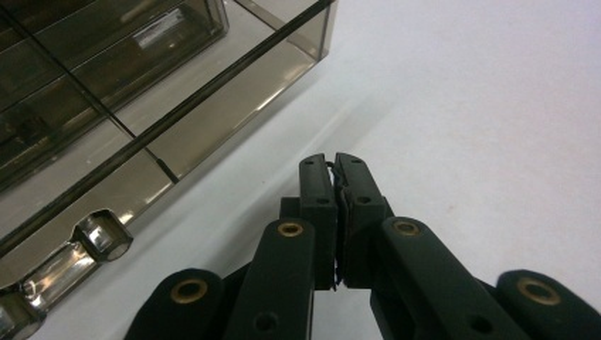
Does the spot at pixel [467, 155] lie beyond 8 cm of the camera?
yes
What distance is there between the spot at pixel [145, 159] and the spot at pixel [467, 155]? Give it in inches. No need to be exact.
approx 5 in
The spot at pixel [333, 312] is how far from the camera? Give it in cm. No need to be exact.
Somewhere near 11 cm.
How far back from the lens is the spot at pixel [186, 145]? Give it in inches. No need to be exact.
It's 4 in away.
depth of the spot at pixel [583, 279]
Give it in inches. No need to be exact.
The spot at pixel [583, 279] sits about 5 in away.
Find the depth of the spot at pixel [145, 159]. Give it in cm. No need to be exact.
Around 8 cm.
